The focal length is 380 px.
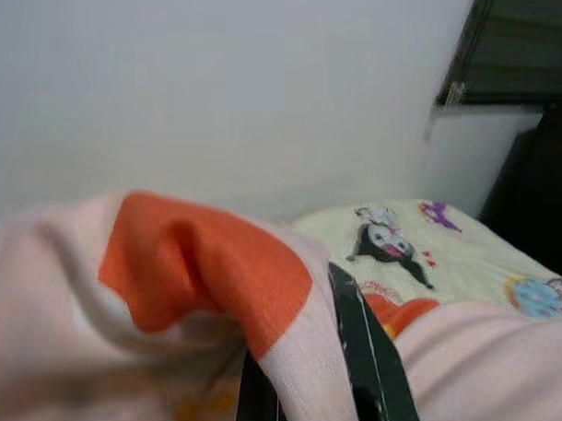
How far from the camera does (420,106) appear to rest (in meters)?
1.00

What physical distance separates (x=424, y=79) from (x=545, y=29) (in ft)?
1.34

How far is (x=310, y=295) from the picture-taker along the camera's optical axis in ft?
0.23

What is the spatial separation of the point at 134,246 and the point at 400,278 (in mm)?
808

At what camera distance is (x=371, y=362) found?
0.223 ft

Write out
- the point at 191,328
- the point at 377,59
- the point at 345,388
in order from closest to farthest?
1. the point at 345,388
2. the point at 191,328
3. the point at 377,59

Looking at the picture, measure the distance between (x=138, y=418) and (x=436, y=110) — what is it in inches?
43.62

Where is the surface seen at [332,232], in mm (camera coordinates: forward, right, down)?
(885, 121, 52)

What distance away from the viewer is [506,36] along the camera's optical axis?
38.28 inches

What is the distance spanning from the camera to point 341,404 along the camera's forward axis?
0.202 ft

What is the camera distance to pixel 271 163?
2.859 ft

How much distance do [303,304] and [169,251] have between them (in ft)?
0.10

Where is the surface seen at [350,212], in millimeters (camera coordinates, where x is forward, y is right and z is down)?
(951, 176, 5)

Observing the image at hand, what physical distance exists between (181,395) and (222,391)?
0.048 ft

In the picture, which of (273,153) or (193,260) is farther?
(273,153)

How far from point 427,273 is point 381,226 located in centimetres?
16.0

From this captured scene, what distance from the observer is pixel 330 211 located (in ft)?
3.09

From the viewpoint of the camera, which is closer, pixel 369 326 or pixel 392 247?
pixel 369 326

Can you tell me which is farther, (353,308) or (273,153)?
(273,153)

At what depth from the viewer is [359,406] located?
0.06 meters

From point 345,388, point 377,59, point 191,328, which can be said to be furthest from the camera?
point 377,59

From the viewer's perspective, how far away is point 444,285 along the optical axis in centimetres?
83.4

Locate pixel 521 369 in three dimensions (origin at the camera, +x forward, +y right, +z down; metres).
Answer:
(0.087, 0.057, 0.038)
